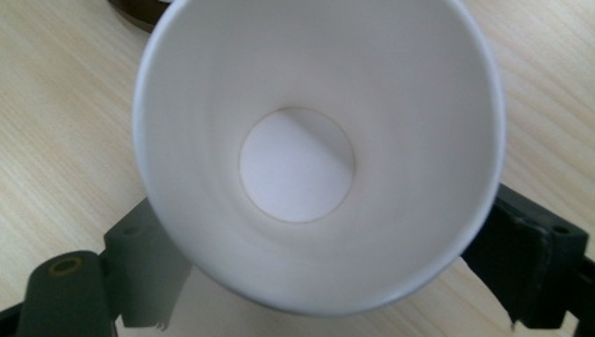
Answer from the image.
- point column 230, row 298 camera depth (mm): 143
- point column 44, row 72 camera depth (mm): 148
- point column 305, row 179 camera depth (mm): 143
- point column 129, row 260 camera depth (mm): 62
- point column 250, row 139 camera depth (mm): 140
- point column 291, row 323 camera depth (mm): 144
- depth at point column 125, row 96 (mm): 149
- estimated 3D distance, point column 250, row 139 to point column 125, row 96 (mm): 68
